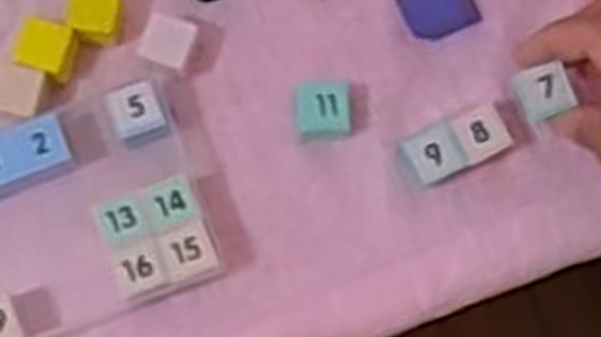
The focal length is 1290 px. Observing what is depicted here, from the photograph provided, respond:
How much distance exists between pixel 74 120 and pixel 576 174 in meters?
0.215

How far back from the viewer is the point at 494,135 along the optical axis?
529 millimetres

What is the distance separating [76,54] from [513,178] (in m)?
0.193

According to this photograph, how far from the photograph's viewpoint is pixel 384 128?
548 mm

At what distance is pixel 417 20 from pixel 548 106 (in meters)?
0.070

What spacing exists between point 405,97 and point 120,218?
134 mm

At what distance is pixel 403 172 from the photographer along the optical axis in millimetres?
542

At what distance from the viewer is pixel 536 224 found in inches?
21.31

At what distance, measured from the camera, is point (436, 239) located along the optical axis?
540mm

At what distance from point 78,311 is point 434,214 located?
15.4 cm

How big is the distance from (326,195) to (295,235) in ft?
0.070

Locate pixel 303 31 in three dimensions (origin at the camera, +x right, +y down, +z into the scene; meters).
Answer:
(0.001, -0.059, 0.555)

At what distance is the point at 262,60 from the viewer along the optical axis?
554 mm

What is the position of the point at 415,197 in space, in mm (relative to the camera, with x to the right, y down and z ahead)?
(48, 12, 541)

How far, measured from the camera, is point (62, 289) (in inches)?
21.07

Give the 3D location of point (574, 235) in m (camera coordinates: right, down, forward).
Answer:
(0.114, 0.028, 0.537)

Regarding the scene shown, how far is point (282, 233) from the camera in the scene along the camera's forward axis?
53.8cm

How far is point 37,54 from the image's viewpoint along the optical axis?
53.6 centimetres
